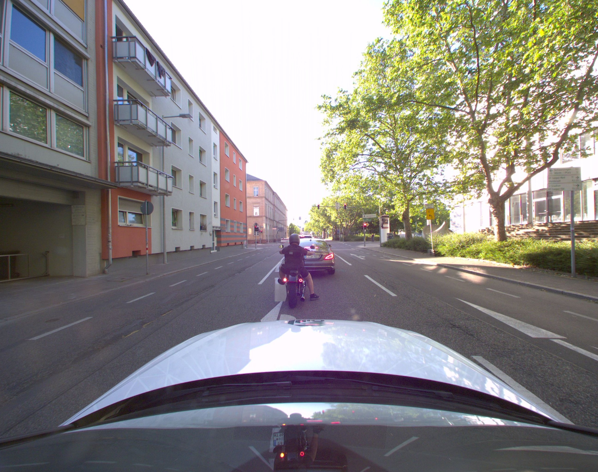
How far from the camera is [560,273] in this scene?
7.71 m

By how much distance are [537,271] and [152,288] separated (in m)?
13.6

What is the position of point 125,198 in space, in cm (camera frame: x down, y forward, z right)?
(-171, 1061, -841)

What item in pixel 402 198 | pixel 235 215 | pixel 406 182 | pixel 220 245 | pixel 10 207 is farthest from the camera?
pixel 235 215

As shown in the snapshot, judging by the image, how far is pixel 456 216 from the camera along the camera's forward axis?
107 ft

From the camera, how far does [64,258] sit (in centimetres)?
907

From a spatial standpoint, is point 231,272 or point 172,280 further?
point 231,272

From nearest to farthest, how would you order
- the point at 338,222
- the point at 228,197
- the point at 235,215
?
the point at 228,197
the point at 235,215
the point at 338,222

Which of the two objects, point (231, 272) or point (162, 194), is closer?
point (231, 272)

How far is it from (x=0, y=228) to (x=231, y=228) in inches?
657

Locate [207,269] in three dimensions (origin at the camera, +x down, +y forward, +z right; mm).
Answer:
(1739, 11426, -4880)

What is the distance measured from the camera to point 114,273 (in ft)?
31.9

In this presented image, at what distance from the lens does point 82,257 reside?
29.1 feet

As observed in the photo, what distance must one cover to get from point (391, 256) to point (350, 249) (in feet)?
24.2

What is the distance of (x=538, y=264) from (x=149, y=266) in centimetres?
1781

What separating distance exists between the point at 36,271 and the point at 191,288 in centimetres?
747

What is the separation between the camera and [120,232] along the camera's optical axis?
10229 millimetres

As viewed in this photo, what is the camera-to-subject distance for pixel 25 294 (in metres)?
6.35

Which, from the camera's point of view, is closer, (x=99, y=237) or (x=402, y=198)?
(x=99, y=237)

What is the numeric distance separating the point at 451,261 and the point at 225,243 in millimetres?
19660

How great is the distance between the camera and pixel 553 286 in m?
6.35

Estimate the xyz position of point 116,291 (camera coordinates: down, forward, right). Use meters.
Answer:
(1.76, 7.05, -5.88)

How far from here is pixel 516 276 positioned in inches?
305
